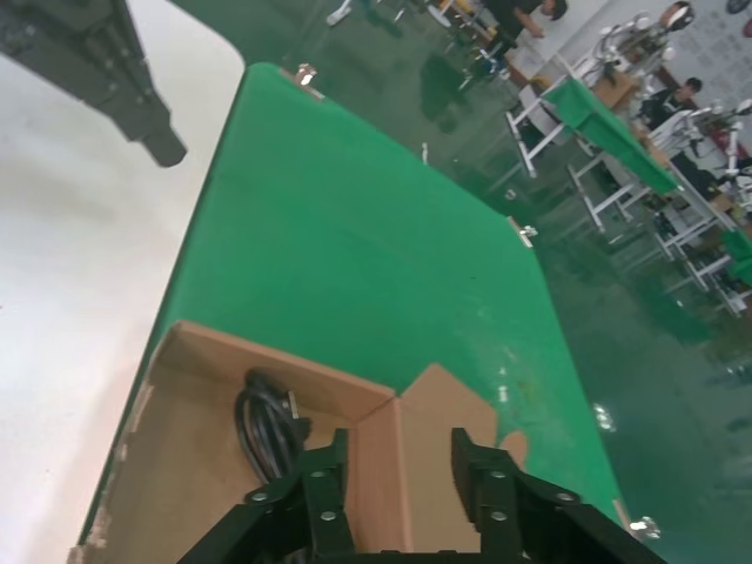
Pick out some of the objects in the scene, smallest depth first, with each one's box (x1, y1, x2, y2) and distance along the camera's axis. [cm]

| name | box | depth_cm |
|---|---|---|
| cardboard box | [69, 323, 497, 564] | 29.2 |
| black coiled cable | [234, 369, 310, 483] | 30.1 |
| green table | [139, 65, 620, 521] | 51.7 |
| metal clip | [630, 516, 662, 539] | 57.2 |
| metal clip | [281, 62, 324, 101] | 73.8 |
| green table | [544, 79, 678, 194] | 356.5 |
| cardboard box | [592, 70, 639, 112] | 393.5 |
| cardboard box | [630, 122, 670, 169] | 400.4 |
| cardboard box | [712, 193, 734, 213] | 442.9 |

